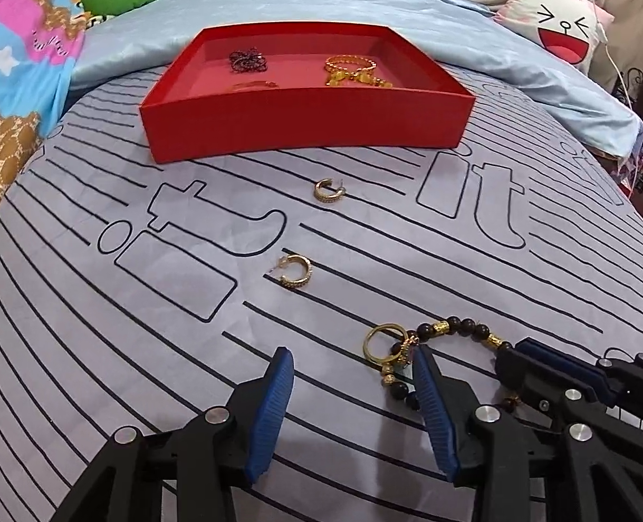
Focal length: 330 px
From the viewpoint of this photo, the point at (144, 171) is 21 cm away.
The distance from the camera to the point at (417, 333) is 14 cm.
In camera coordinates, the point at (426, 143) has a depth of 23 cm.
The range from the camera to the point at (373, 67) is 32 cm.
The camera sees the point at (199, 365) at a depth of 13 cm.
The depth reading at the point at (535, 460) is 6 cm.
